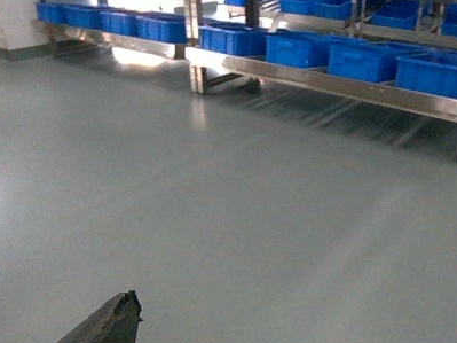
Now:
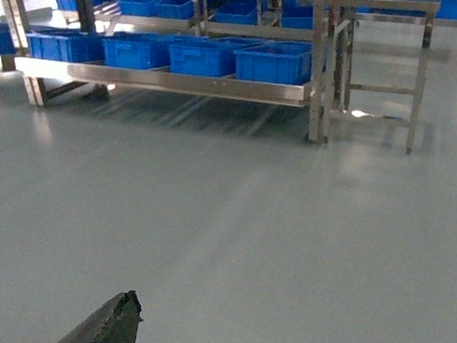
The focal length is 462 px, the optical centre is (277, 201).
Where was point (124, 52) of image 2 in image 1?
[285, 49]
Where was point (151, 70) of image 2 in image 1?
[308, 69]
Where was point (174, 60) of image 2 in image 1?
[333, 61]
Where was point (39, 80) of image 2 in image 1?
[202, 70]
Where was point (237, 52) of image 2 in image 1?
[400, 58]
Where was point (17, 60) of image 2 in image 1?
[187, 49]
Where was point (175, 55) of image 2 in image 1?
[335, 57]
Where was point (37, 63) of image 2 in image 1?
[203, 54]
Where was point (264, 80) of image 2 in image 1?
[424, 91]
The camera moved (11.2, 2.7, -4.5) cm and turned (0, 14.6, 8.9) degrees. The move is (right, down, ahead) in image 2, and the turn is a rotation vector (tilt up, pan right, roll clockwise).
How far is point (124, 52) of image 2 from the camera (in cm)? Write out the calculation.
Match in image 1: (285, 49)
Lens distortion: small
Corrected for the turn = (285, 49) rotated by (0, -14.6, -8.9) degrees = (141, 54)
Shift in x = 141 - 124 = 17 px
Pixels from centre = 141 - 277 = -136 px
Depth = (focal length × move right - pixels from centre × move ahead) / shift = (462 × 11.2 - (-136) × (-4.5)) / 17 = (5174.4 - 612) / 17 = 4562.4 / 17 = 268.4 cm
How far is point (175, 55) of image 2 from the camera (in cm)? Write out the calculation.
Match in image 1: (335, 57)
Lens distortion: small
Corrected for the turn = (335, 57) rotated by (0, -14.6, -8.9) degrees = (194, 58)
Shift in x = 194 - 175 = 19 px
Pixels from centre = 194 - 277 = -83 px
Depth = (focal length × move right - pixels from centre × move ahead) / shift = (462 × 11.2 - (-83) × (-4.5)) / 19 = (5174.4 - 373.5) / 19 = 4800.9 / 19 = 252.7 cm
